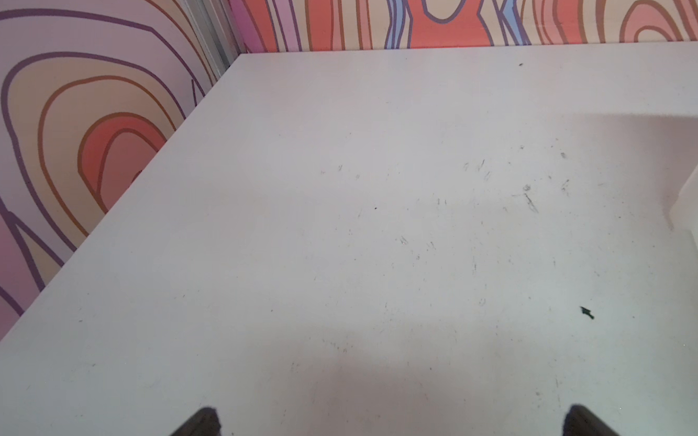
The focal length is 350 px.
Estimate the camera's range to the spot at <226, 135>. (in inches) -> 13.1 in
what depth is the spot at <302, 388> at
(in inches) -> 6.9 in
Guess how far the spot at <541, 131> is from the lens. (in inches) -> 10.1 in
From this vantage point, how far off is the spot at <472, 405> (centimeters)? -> 15.2 cm
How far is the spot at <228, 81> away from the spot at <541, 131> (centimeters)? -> 31.9 cm
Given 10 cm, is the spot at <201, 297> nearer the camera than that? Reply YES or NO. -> NO
